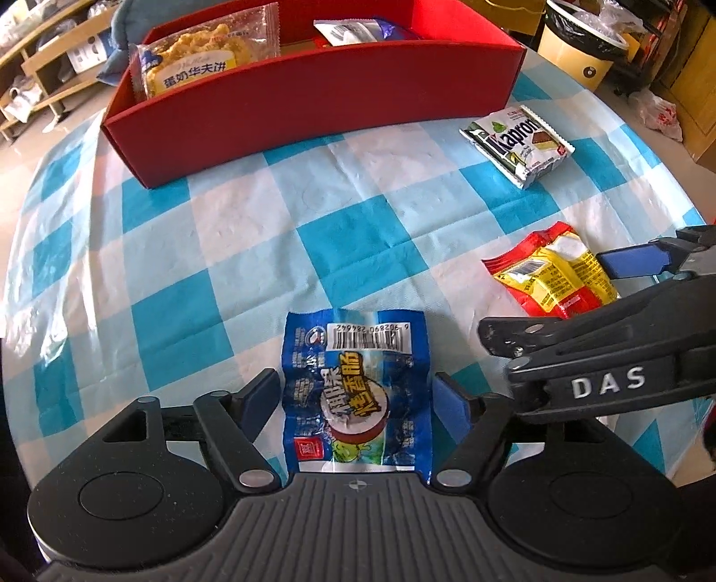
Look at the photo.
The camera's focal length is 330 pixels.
Prompt: Tell me the distance from the viewpoint to the spot at (593, 148). In m, please. Format: JSON
Response: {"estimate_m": 0.224}

Prompt: Locate a crinkled blue foil packet with one point. Format: JSON
Response: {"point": [358, 390]}

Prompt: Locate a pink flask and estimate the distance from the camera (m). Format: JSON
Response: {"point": null, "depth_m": null}

Prompt: Looking at this photo, what's the depth of the spot at (286, 23), in m? Format: JSON
Response: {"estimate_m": 0.245}

